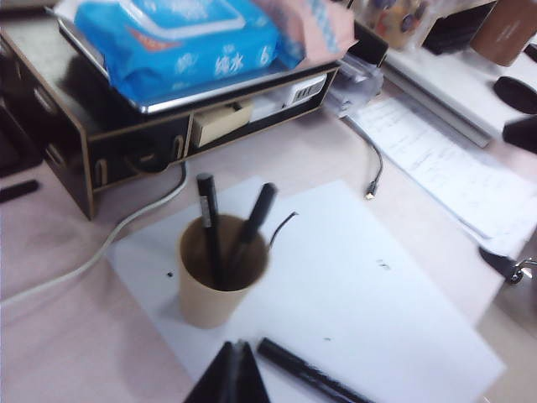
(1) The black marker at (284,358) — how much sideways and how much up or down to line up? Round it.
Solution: The offset is 2 cm to the right and 21 cm down.
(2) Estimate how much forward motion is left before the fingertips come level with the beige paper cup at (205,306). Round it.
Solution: 16 cm or so.
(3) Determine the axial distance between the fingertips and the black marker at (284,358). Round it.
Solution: I'd say 17 cm.
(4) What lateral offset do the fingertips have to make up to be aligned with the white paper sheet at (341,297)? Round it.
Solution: Should be 8 cm to the right.
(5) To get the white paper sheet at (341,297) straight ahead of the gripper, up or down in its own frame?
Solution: To aim directly at the white paper sheet at (341,297), the end effector must shift, in its own frame, down.
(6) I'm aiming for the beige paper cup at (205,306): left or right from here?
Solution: My answer: left.
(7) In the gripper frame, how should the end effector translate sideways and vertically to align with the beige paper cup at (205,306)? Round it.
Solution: The sideways and vertical offset from the gripper's axis to the beige paper cup at (205,306) is 5 cm to the left and 14 cm down.
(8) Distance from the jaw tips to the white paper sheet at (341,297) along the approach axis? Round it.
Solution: I'd say 25 cm.
